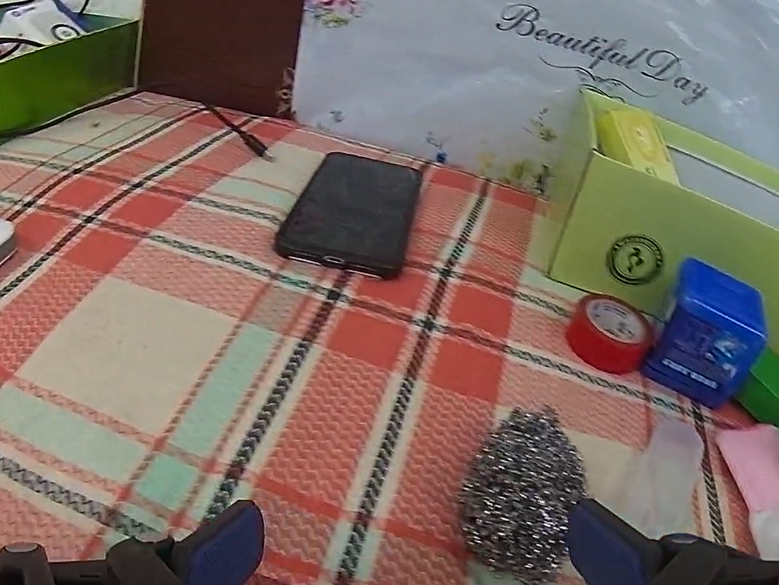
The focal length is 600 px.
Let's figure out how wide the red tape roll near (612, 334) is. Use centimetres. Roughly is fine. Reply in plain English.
The red tape roll near (612, 334) is roughly 5 cm across.
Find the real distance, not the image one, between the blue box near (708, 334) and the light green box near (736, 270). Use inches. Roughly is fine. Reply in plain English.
The straight-line distance between the blue box near (708, 334) and the light green box near (736, 270) is 3 in.
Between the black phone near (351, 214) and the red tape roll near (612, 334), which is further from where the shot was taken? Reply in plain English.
Between the red tape roll near (612, 334) and the black phone near (351, 214), the more distant from the lens is the black phone.
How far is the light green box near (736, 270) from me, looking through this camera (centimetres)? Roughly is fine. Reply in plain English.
The distance from the camera to the light green box near (736, 270) is 32 cm.
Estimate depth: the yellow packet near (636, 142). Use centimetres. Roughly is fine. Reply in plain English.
Looking through the camera, the yellow packet near (636, 142) is about 38 cm away.
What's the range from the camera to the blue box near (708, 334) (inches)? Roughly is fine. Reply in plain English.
In camera coordinates, the blue box near (708, 334) has a depth of 11 in.
